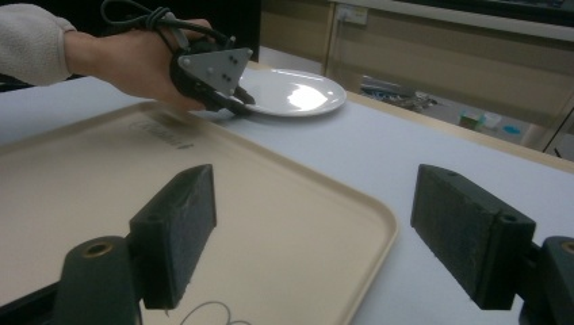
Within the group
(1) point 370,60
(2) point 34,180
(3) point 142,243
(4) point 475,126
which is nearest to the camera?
(3) point 142,243

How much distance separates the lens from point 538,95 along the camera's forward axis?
115.7 centimetres

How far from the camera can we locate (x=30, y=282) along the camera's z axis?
19.3 cm

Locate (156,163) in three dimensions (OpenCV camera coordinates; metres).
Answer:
(-0.137, -0.001, 0.310)

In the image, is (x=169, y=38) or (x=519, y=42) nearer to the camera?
(x=169, y=38)

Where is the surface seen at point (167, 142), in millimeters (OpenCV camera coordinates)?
(-139, -24, 344)

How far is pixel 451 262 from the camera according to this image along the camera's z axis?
0.281 ft

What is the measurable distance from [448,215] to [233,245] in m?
0.177

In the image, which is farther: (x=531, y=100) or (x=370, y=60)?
(x=370, y=60)

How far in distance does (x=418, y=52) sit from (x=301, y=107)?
3.838 ft

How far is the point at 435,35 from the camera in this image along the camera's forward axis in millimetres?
1292

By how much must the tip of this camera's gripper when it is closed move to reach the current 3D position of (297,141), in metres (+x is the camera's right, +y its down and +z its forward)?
(0.005, -0.036, 0.260)

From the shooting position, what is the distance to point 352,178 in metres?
0.319

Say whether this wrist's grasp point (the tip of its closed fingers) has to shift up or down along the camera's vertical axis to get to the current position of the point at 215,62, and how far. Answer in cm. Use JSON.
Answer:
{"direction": "up", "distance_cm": 11.0}

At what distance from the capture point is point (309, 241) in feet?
0.785

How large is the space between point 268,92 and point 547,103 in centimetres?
125.7

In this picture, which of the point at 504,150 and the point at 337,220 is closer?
the point at 337,220

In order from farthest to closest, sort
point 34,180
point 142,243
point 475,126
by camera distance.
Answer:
point 475,126
point 34,180
point 142,243

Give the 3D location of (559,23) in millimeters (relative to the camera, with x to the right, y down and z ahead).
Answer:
(949, -485, 1016)

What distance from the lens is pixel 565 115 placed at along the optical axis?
44.53 inches

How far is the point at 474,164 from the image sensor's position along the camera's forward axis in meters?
0.361

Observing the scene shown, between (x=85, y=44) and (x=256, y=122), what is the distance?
0.206 meters

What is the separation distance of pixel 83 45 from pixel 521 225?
1.189 feet

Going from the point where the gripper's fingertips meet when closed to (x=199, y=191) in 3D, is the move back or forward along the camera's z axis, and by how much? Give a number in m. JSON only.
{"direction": "back", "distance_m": 0.029}

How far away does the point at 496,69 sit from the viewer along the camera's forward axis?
1201 millimetres

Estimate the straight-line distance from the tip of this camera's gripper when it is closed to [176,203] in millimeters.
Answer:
55

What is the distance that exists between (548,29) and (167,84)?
4.359 ft
